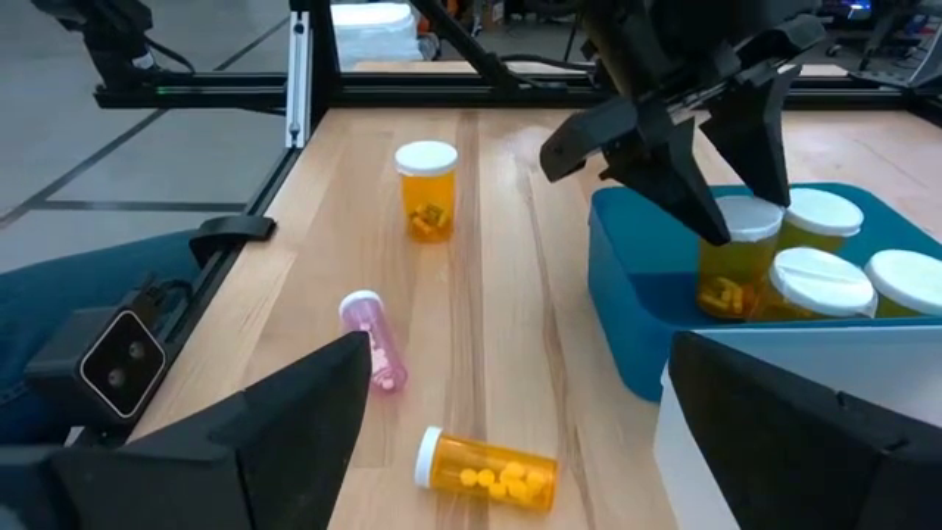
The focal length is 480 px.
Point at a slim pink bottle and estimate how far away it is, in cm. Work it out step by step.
Location: (361, 306)
Endpoints: (354, 291), (391, 392)
Span in pixels = √((391 - 354)² + (392 - 291)²) = 108 px
Real span ≈ 6.5 cm
Depth = focal length · real span / span in pixels = 480 · 6.5 / 108 = 28.9 cm
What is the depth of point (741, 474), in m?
0.082
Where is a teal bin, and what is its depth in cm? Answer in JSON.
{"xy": [642, 245], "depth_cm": 33.0}
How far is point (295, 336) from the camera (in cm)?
29.8
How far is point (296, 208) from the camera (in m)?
0.410
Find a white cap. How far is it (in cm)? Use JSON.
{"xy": [819, 280], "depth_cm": 23.5}
